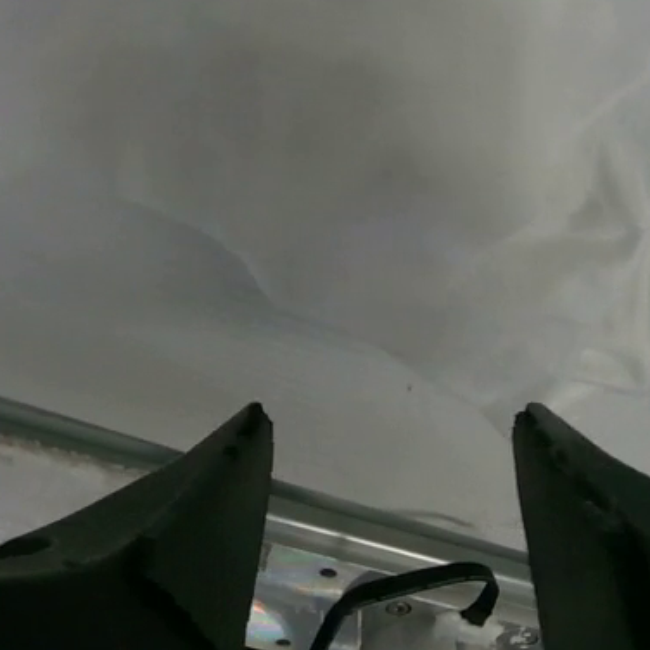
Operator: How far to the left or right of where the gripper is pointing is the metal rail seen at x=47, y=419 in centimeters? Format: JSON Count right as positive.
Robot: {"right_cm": -11.9}
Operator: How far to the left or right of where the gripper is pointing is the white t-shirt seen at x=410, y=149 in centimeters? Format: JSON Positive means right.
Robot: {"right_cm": 0.5}
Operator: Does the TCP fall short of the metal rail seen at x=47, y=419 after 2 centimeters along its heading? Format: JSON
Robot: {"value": true}
